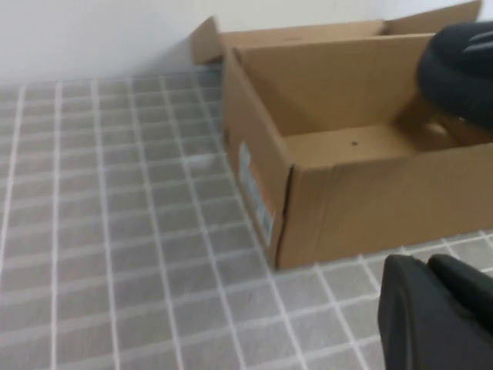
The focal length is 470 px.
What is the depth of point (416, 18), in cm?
71.3
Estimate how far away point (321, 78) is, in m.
0.56
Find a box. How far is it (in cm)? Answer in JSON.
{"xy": [350, 167], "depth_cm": 37.1}
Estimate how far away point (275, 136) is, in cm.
39.8
